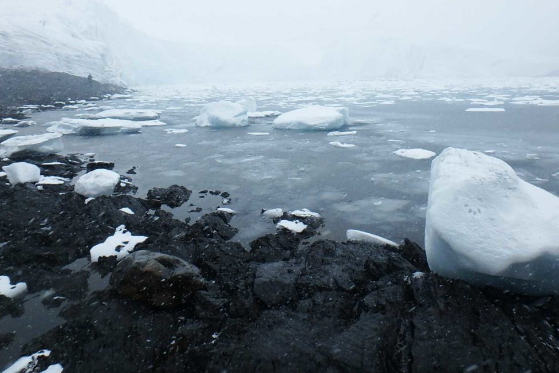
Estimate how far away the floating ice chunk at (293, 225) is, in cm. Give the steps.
Endpoints: (276, 225), (307, 227)
Real size ≈ 31.2 cm
Apparent size = √((307 − 276)² + (227 − 225)²) = 31 px
Focal length ≈ 340 px
Distance from the camera = focal length × real size / apparent size = 340 × 31.2 / 31 = 342.2 cm
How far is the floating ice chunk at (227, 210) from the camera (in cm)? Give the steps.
Endpoints: (216, 208), (236, 212)
Real size ≈ 23.1 cm
Apparent size = √((236 − 216)² + (212 − 208)²) = 20 px
Distance from the camera = focal length × real size / apparent size = 340 × 23.1 / 20 = 392.7 cm
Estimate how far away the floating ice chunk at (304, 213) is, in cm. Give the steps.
Endpoints: (288, 214), (319, 214)
Real size ≈ 33.9 cm
Apparent size = 319 − 288 = 31 px
Distance from the camera = focal length × real size / apparent size = 340 × 33.9 / 31 = 371.8 cm
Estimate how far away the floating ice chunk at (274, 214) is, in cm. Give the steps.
Endpoints: (262, 214), (284, 212)
Real size ≈ 23.5 cm
Apparent size = √((284 − 262)² + (214 − 212)²) = 22 px
Distance from the camera = focal length × real size / apparent size = 340 × 23.5 / 22 = 363.2 cm
